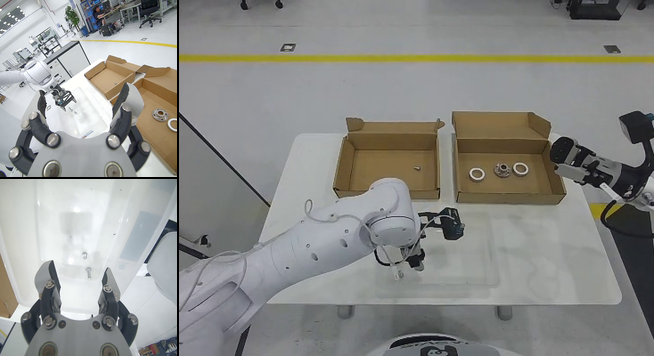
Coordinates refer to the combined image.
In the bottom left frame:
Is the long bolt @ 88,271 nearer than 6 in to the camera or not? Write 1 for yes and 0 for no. 0
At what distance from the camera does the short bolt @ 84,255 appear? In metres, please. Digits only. 0.201
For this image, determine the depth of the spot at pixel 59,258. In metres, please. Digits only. 0.205
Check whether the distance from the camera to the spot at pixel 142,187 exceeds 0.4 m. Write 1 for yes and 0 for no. 0
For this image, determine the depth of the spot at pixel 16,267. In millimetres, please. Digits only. 203
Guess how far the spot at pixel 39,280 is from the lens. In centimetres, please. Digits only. 9.0
